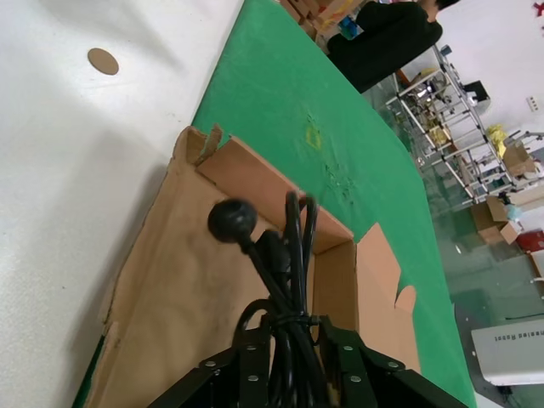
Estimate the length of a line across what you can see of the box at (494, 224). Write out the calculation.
True size ≈ 59.3 cm
Opposite edges: (481, 203), (504, 240)
Apparent size = √((504 − 481)² + (240 − 203)²) = 44 px
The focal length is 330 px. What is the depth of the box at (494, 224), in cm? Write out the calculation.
Distance from the camera = focal length × true size / apparent size = 330 × 59.3 / 44 = 444.8 cm
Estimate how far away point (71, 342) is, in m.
0.188
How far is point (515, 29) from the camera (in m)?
3.991
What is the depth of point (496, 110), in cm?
461.0
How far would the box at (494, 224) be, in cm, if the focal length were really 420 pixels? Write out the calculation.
Distance from the camera = focal length × true size / apparent size = 420 × 59.3 / 44 = 566.0 cm
